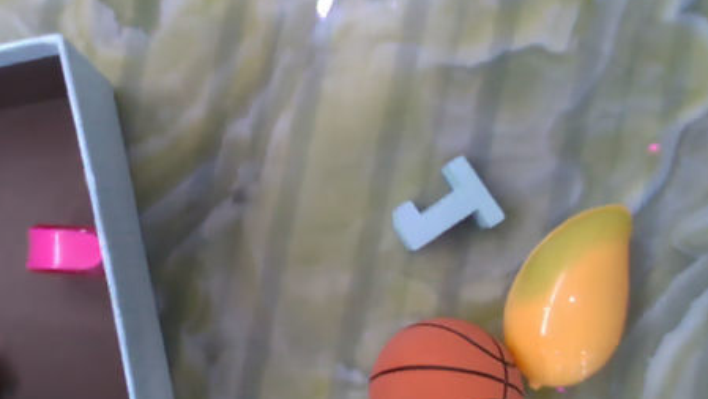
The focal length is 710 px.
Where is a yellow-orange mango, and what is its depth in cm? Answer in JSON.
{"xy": [565, 308], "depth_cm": 28.5}
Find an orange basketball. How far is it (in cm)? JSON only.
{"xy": [445, 377], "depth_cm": 26.0}
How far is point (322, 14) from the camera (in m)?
0.317
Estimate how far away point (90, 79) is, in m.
0.274
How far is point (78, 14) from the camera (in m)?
0.316
